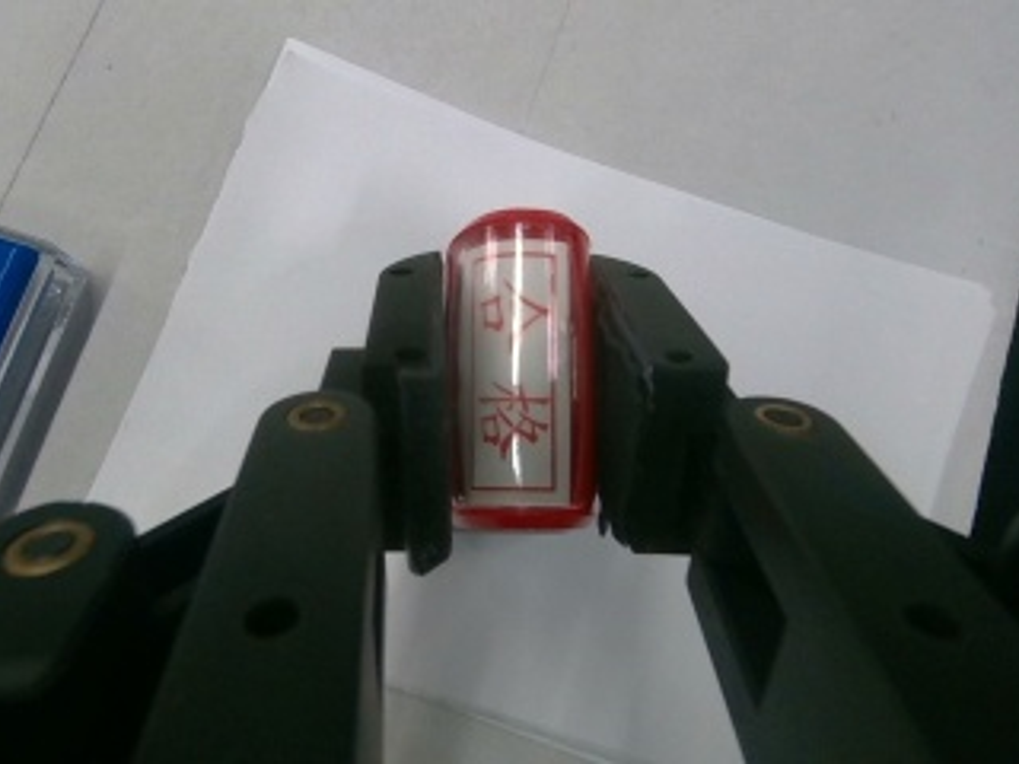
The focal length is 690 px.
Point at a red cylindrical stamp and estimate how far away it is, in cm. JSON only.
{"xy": [517, 294], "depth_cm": 10.3}
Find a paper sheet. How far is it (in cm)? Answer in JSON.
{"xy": [542, 635], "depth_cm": 12.7}
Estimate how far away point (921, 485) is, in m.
0.14
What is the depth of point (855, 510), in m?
0.07
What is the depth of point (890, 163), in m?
0.15
